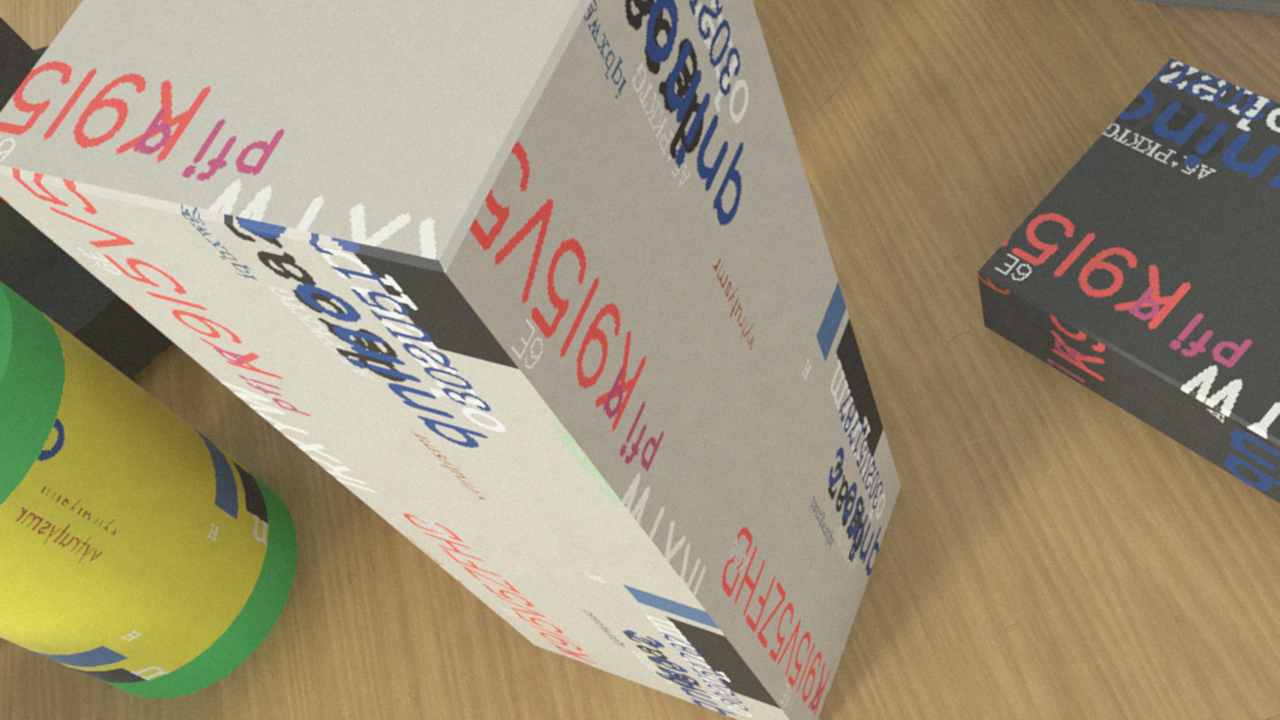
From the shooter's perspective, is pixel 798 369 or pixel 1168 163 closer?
pixel 798 369

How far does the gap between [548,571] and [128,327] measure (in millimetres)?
212

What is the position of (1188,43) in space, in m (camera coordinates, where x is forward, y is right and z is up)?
(0.343, 0.149, 0.086)

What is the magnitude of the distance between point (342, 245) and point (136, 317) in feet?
0.922

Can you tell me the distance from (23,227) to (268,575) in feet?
0.439

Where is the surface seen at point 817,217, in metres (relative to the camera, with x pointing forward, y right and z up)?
(0.212, 0.030, 0.024)

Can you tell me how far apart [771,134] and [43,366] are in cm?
16.6

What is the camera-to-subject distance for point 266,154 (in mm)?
137

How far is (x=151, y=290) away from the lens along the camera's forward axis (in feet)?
0.555

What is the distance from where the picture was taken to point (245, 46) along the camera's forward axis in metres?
0.148

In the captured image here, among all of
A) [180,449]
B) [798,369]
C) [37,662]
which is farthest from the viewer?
[37,662]

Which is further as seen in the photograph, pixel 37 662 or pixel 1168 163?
pixel 37 662

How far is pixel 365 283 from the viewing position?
5.27 inches

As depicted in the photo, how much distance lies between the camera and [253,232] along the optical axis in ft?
0.439

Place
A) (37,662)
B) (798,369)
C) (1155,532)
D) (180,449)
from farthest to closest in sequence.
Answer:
1. (37,662)
2. (180,449)
3. (1155,532)
4. (798,369)

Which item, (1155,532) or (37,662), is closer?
(1155,532)

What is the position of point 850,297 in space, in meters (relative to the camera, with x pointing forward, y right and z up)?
(0.334, 0.055, 0.016)

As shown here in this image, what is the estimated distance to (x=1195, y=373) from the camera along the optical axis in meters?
0.268

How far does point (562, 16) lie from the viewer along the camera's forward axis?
0.440 ft

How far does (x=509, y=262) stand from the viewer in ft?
0.433

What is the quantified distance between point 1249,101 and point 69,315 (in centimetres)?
32.1

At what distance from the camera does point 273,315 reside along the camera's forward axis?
0.157 m

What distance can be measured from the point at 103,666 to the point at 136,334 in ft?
0.368
